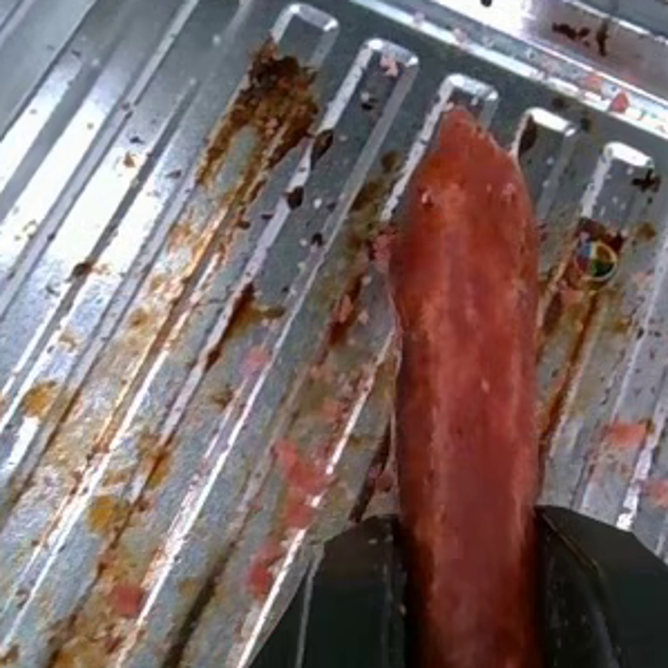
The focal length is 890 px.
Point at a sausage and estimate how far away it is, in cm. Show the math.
Pixel: (463, 251)
Edge pixels: (403, 540), (535, 536)
Apparent size = sqrt((535 - 403)^2 + (540 - 536)^2) = 132 px
True size: about 1.3 cm
Distance = focal length * true size / apparent size = 890 * 1.3 / 132 = 8.8 cm
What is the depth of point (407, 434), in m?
0.090
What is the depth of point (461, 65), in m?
0.182
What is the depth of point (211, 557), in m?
0.144
